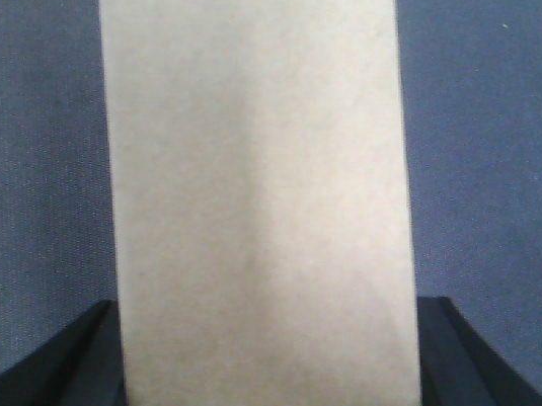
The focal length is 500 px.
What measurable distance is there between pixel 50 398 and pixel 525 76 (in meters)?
0.39

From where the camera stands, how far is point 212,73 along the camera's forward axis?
3.22 inches

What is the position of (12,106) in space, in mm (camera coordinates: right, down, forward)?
(-161, -60, 312)

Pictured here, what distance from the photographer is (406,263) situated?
0.08 meters

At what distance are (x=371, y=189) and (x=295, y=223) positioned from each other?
14 mm

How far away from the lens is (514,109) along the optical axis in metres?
0.37

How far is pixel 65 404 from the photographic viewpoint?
2.95 inches

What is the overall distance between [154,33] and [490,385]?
0.08m

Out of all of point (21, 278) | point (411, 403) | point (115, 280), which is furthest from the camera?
point (21, 278)

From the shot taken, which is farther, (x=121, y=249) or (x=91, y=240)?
(x=91, y=240)

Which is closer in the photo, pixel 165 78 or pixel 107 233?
pixel 165 78

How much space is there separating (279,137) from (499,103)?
33.3 centimetres

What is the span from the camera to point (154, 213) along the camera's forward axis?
81mm

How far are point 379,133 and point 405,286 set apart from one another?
0.03m

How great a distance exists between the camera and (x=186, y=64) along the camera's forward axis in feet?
0.27

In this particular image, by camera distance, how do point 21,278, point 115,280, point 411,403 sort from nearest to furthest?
point 411,403, point 115,280, point 21,278

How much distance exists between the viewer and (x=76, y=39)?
0.32 m

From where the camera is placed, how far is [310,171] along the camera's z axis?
0.08m

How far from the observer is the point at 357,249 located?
0.266ft

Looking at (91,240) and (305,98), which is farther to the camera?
(91,240)

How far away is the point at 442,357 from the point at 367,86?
0.151 feet

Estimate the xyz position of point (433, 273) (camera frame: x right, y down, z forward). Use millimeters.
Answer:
(109, 48, 341)

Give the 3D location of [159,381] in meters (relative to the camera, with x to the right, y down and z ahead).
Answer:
(-0.017, 0.028, 0.080)
